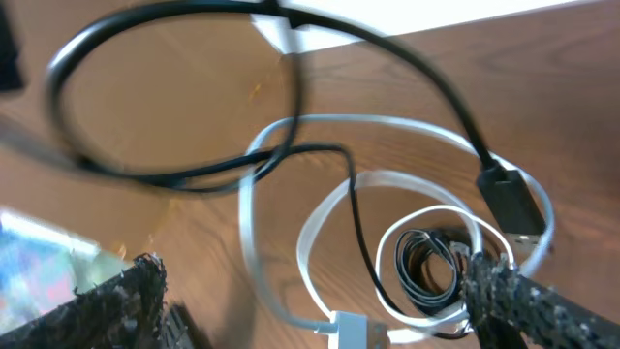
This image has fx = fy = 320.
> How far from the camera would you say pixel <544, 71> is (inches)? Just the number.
16.4
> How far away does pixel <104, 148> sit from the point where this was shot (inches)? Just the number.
33.2
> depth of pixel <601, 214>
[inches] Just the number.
11.7
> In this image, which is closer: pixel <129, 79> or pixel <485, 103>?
pixel <485, 103>
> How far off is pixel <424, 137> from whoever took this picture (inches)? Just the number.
19.1
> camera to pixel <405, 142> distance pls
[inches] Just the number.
19.9
